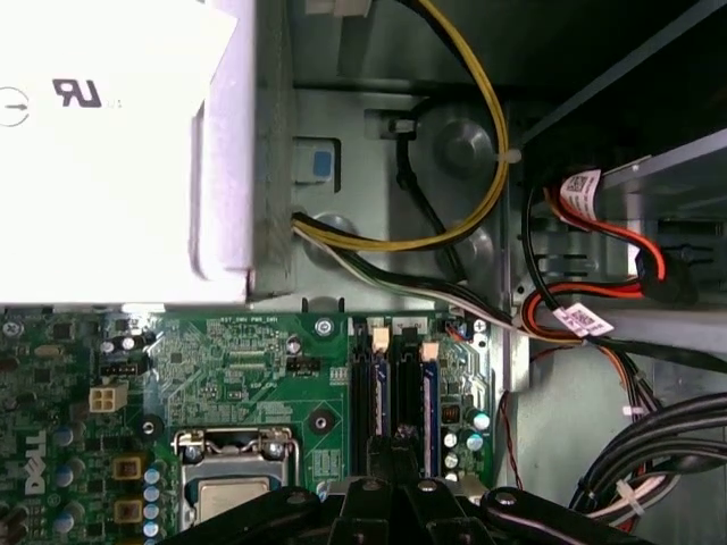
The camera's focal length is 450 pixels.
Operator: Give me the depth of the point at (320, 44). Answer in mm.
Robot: 178 mm.
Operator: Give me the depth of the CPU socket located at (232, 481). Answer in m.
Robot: Estimated at 0.194 m.
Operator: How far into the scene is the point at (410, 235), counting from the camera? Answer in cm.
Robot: It's roughly 22.1 cm from the lens.
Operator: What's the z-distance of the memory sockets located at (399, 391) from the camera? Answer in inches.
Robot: Maybe 7.8 in.
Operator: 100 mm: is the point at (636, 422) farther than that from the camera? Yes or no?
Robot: Yes
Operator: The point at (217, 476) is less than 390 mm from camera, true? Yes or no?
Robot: Yes
